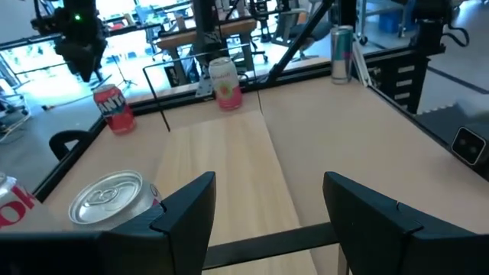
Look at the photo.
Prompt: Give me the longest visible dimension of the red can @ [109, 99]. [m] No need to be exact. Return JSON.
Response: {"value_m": 0.13}

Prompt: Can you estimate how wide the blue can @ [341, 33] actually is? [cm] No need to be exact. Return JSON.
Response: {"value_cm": 5}

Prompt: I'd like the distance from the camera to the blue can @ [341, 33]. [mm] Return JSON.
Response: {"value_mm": 602}

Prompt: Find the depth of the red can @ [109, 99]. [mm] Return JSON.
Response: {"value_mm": 612}

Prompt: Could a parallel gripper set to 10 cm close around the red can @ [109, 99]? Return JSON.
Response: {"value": true}

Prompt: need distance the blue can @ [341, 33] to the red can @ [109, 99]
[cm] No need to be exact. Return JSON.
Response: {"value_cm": 60}

